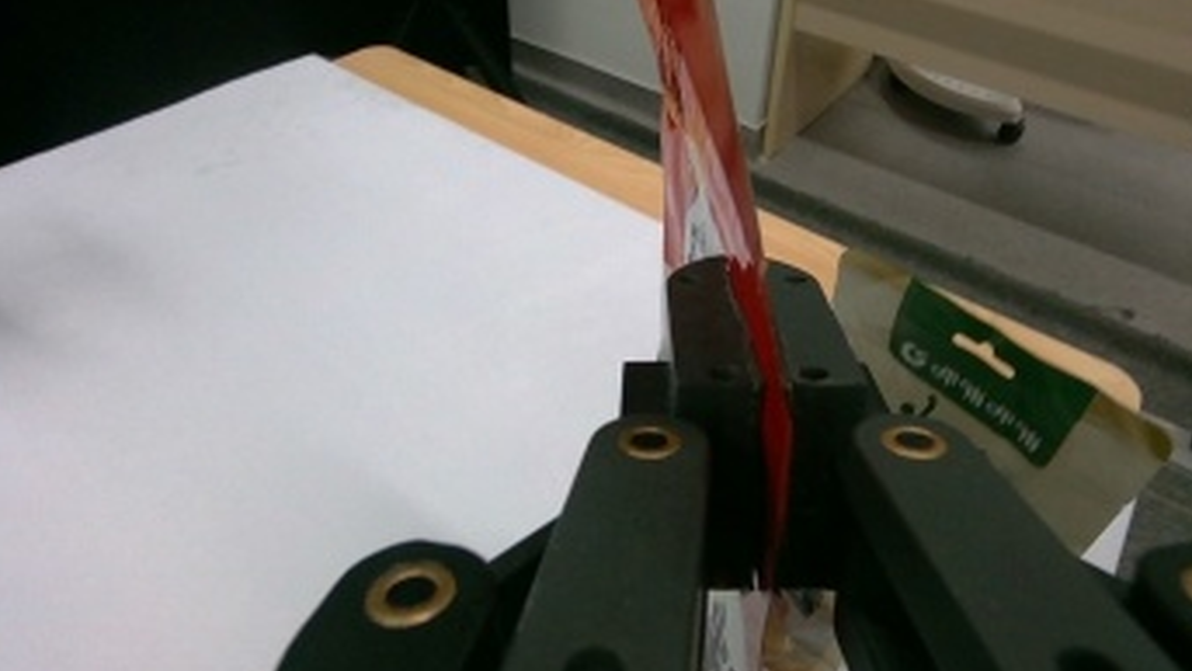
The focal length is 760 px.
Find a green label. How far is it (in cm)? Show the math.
Pixel: (1026, 401)
Edge pixels: (894, 323), (1070, 429)
Size in pixels = √((1070 - 894)² + (429 - 323)²) = 205 px
True size ≈ 7.1 cm
Distance = focal length · true size / size in pixels = 760 · 7.1 / 205 = 26.3 cm
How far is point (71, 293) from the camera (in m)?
0.493
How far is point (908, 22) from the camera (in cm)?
143.7
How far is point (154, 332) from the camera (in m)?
0.472
